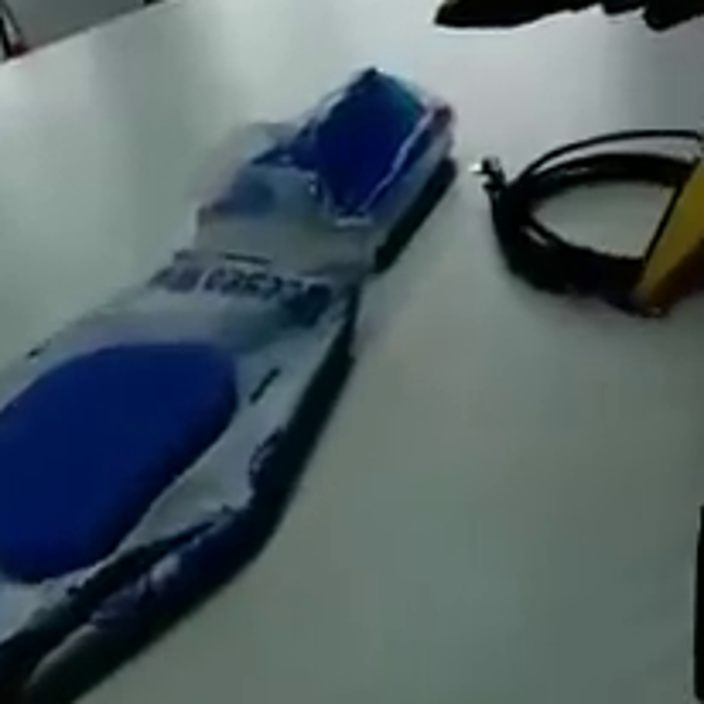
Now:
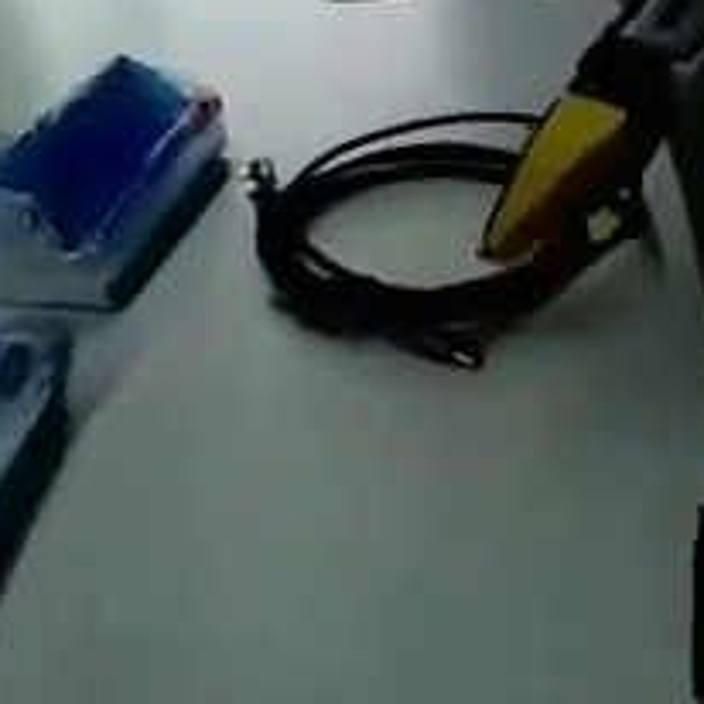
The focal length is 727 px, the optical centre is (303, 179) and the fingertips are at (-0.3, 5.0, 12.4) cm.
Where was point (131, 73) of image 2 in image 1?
[378, 83]
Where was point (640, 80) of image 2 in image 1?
out of view
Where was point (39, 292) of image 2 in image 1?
[313, 254]
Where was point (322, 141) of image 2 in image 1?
[540, 146]
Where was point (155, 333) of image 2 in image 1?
[415, 288]
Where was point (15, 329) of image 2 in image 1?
[312, 275]
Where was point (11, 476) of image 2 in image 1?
[316, 383]
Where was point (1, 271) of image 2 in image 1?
[280, 236]
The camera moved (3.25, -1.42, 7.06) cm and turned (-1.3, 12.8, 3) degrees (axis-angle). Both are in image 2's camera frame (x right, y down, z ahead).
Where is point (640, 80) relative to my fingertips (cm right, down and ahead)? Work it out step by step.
Same point in image 1: out of view, so can't triangulate
Estimated depth ≈ 17.1 cm
Right of the camera ≈ 8.7 cm
Down from the camera ≈ -2.6 cm
From the fingertips = (right, down, depth) - fingertips = (8.7, -2.6, 17.1) - (-0.3, 5.0, 12.4) = (9.0, -7.6, 4.7) cm
If I closed now, would that point be between the fingertips? no
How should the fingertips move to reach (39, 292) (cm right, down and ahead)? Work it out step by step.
Same point in image 1: (313, 254)
Lens distortion: too large to triangulate
Estimated depth ≈ 26.4 cm
Right of the camera ≈ -10.1 cm
Down from the camera ≈ 4.3 cm
From the fingertips = (right, down, depth) - fingertips = (-10.1, 4.3, 26.4) - (-0.3, 5.0, 12.4) = (-9.8, -0.7, 14.0) cm
If I closed now, would that point be between the fingertips? no
